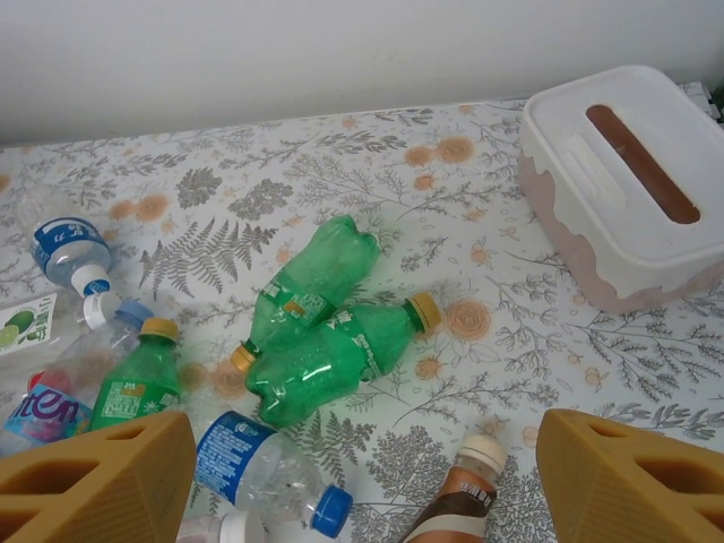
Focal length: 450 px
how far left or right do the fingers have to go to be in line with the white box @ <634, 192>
Something like 20 cm to the right.
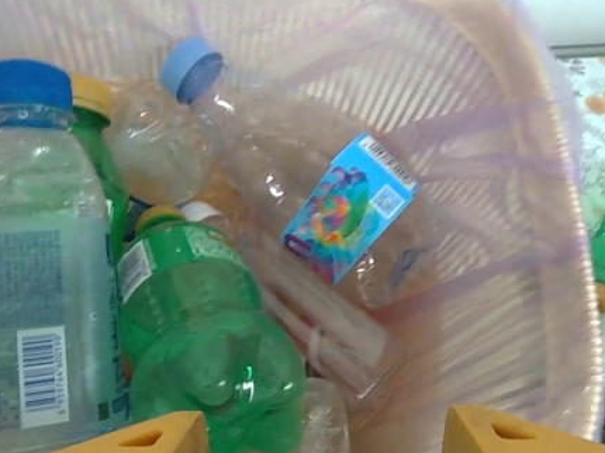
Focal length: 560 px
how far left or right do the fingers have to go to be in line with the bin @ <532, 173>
Something like 8 cm to the right.
